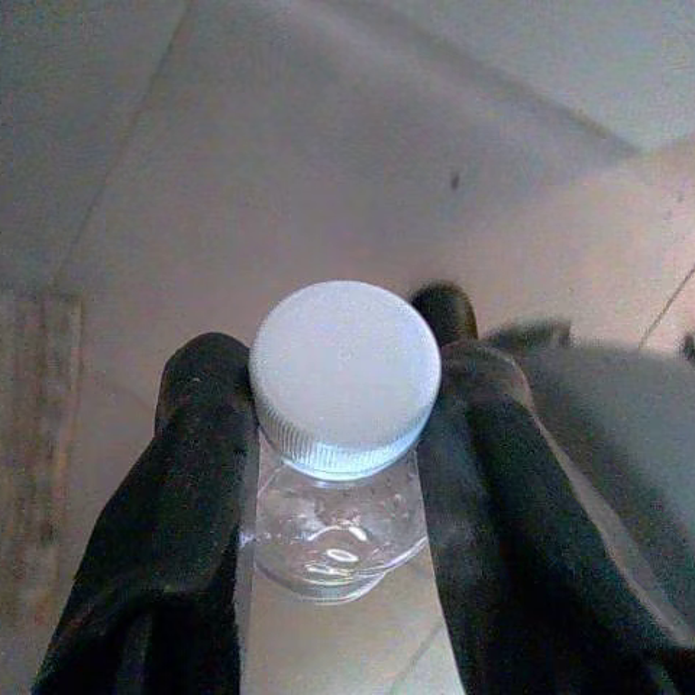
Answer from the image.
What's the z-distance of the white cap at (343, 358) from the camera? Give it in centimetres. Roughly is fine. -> ~9 centimetres
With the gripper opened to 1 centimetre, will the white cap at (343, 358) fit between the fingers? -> no
